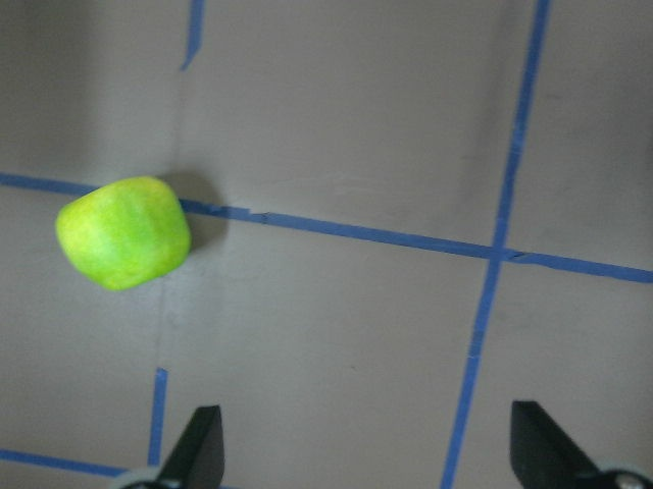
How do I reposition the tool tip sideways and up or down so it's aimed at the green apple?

left: 5.7 inches and up: 2.0 inches

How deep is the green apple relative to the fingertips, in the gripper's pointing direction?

5.8 inches

